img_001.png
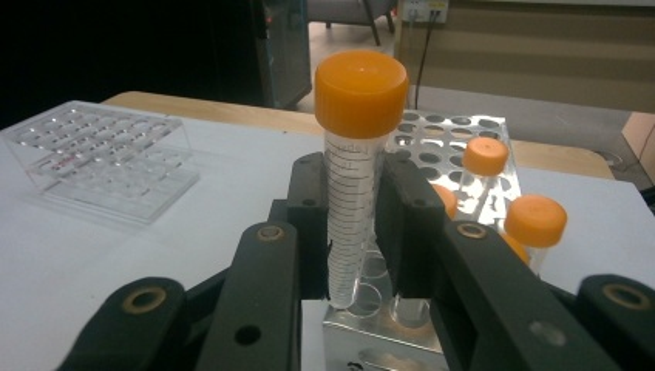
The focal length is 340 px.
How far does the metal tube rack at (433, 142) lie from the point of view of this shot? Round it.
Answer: Depth: 0.3 metres.
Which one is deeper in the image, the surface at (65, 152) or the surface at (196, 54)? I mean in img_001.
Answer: The farther one is the surface at (196, 54).
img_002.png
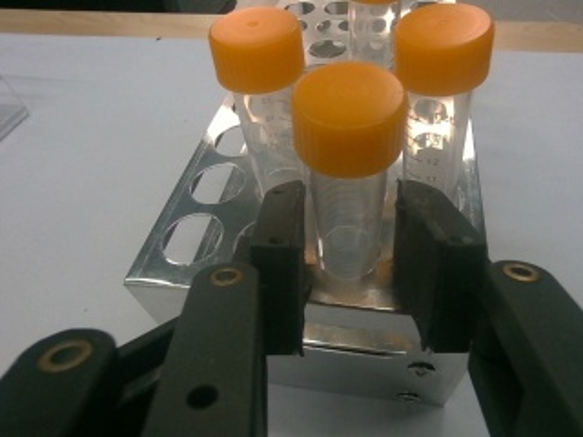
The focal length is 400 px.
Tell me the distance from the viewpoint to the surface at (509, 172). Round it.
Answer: Maybe 0.2 metres.
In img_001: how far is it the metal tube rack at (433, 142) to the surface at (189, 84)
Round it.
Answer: About 1.4 metres, straight-line.
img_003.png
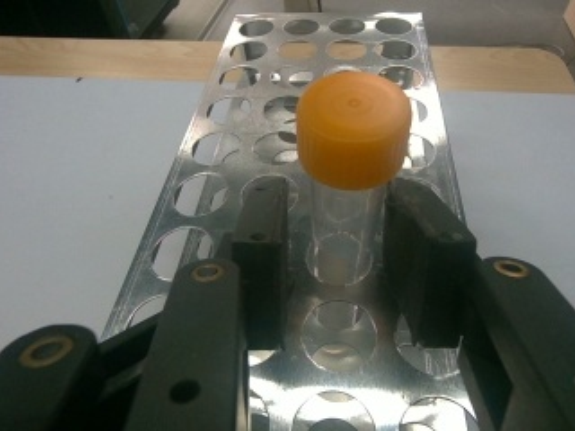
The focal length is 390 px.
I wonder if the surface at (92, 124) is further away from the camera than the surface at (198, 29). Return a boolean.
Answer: false
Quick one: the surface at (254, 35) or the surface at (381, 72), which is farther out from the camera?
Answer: The surface at (254, 35), by depth.
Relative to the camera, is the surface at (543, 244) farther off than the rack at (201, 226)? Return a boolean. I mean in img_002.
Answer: true
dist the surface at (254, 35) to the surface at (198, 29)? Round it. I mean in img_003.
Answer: Just about 1.8 metres.
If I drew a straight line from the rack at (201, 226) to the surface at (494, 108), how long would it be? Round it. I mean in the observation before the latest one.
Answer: 0.2 metres
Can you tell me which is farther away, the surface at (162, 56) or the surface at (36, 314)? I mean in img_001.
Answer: The surface at (162, 56), it's more distant.
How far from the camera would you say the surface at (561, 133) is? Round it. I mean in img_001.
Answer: Somewhere near 1.8 metres.
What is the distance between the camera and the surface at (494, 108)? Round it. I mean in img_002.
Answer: Approximately 0.3 metres.
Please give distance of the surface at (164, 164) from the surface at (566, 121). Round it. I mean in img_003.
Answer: Around 0.3 metres, point to point.
